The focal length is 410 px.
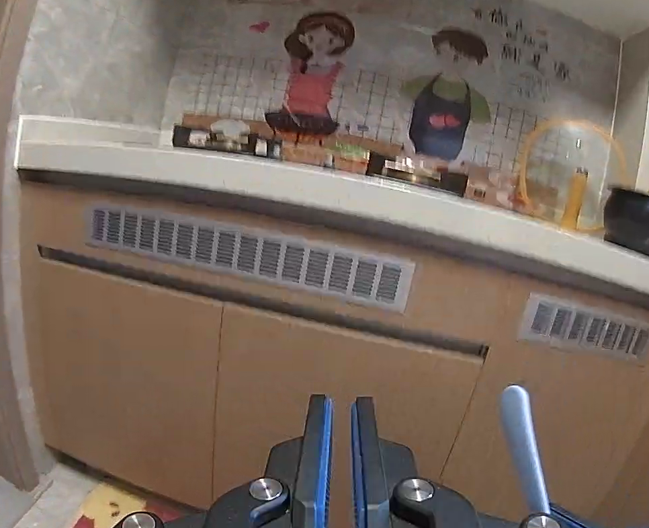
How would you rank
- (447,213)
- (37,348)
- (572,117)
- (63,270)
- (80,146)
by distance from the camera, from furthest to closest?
(572,117) → (37,348) → (63,270) → (80,146) → (447,213)

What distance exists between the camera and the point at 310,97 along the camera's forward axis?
1.146 m

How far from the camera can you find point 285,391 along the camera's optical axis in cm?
69.1

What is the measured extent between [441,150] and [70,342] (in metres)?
1.062

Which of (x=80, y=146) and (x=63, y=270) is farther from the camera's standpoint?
(x=63, y=270)

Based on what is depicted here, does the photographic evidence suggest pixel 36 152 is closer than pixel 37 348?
Yes

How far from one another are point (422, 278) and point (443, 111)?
2.262 ft

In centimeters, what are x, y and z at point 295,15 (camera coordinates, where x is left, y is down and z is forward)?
(9.4, -75.7, 109.8)

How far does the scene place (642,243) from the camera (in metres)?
0.630

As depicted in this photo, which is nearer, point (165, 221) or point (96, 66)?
point (165, 221)

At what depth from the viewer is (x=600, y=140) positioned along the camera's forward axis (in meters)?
1.028

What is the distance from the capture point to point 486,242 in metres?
0.573

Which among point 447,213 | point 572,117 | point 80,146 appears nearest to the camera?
point 447,213

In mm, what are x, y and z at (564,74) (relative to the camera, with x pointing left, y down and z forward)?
(-711, -593, 1011)

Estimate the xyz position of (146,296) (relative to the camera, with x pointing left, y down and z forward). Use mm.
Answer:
(319, 53, 694)

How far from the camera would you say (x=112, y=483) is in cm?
88.6

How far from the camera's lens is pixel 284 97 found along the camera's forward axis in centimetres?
115.7

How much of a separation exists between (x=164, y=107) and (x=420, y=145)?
811 millimetres

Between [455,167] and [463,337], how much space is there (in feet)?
2.134

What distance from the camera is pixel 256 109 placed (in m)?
1.175

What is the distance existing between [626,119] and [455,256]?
0.867 metres

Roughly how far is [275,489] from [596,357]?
730 mm

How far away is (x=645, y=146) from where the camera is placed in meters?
0.833
